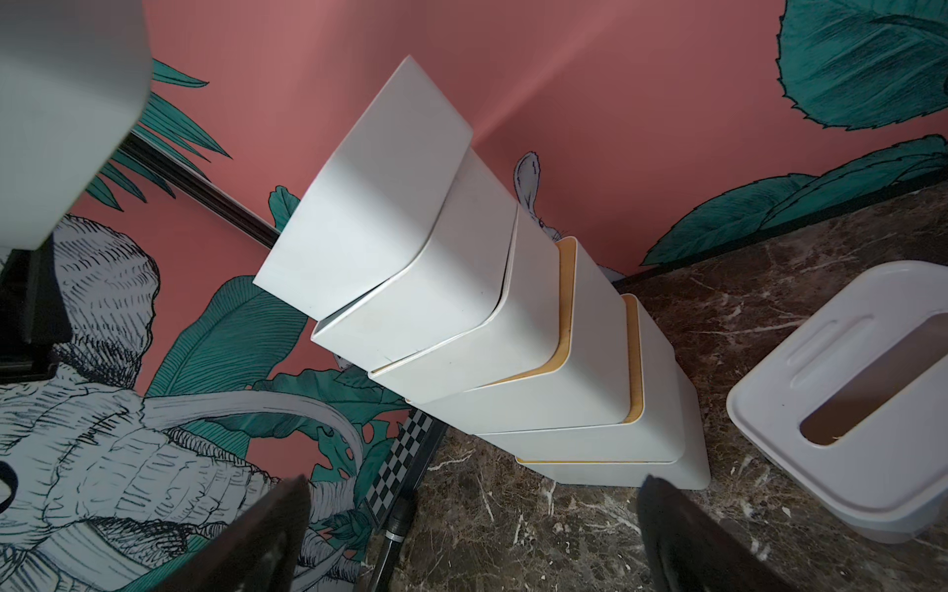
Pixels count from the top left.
The sideways correction needed to align the end effector with the separate box at column 511, row 344 is 2.7 cm right.
To be level with the separate box at column 511, row 344, the gripper must still advance 12.9 cm.
